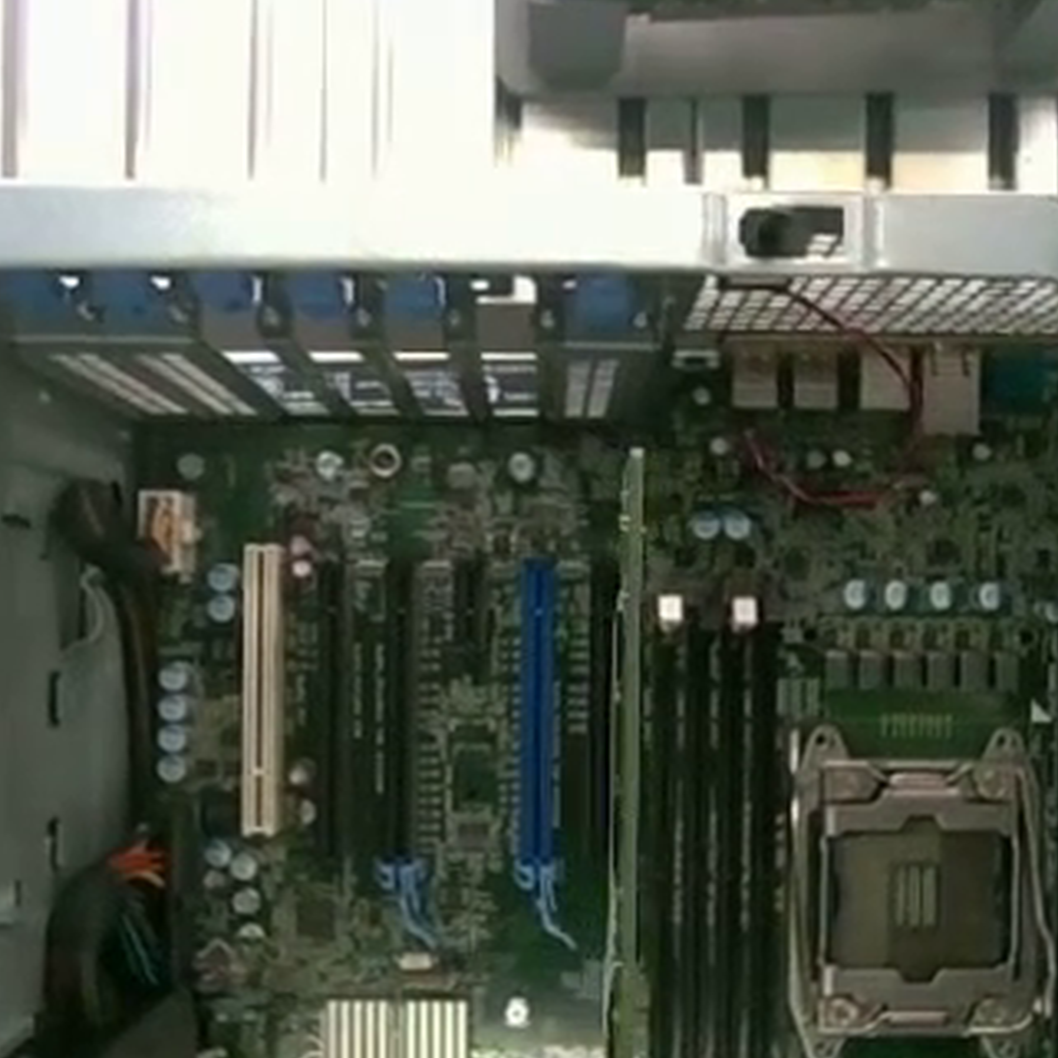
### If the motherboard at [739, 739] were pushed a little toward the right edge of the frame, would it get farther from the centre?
yes

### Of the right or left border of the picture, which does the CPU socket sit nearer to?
right

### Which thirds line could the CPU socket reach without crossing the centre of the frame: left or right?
right

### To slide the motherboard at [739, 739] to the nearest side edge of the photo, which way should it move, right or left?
right

